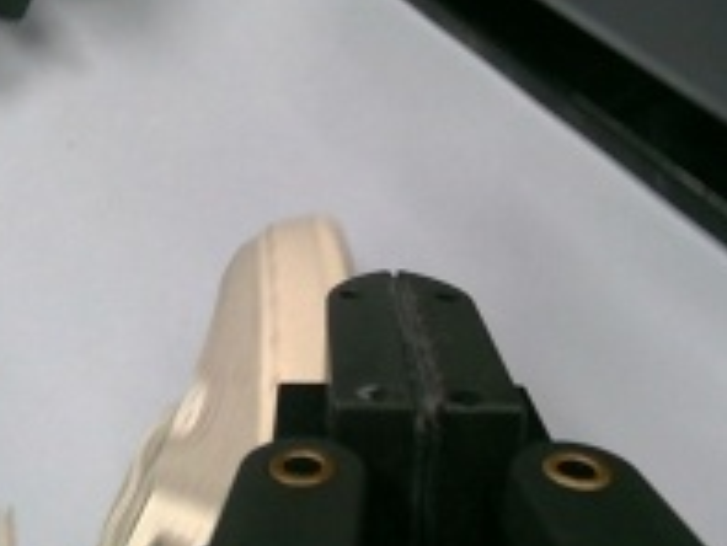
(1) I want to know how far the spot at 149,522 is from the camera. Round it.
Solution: About 13 cm
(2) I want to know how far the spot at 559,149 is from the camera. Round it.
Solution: About 27 cm
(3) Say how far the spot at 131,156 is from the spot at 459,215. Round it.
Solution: About 12 cm
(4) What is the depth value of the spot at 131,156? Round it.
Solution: About 29 cm
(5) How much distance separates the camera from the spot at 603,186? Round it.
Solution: About 26 cm
